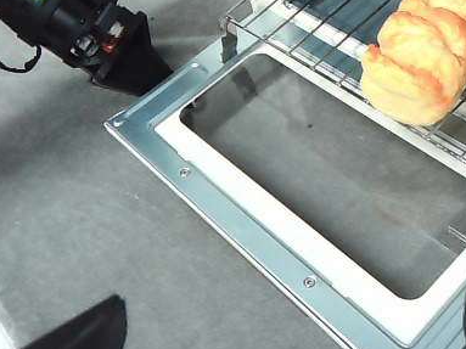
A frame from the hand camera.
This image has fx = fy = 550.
**Which of right or left would make the claim 'the oven @ (375, 218) isn't on the gripper's ___' the truth, judging by the camera view? Return JSON.**
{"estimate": "left"}

**Suppose the image is a map with north at the top. Is the oven @ (375, 218) north of the bread @ (434, 40)? Return JSON.**
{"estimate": "no"}

**If the camera image were accidentally flipped horizontally once, which side of the gripper would the bread @ (434, 40) be on, left or right? Return JSON.**
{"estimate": "left"}

**If I flick the bread @ (434, 40) sideways toward whichever left-or-right border of the image is farthest, does it go left or right? Return JSON.**
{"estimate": "left"}

**Which direction, right or left, would you tug the oven @ (375, 218) to get it farther from the middle of the image? Return JSON.**
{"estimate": "right"}

**If the photo is trimmed a little at a time from the top, which of the oven @ (375, 218) or the bread @ (434, 40) gets cut off first? Return JSON.**
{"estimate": "the bread"}

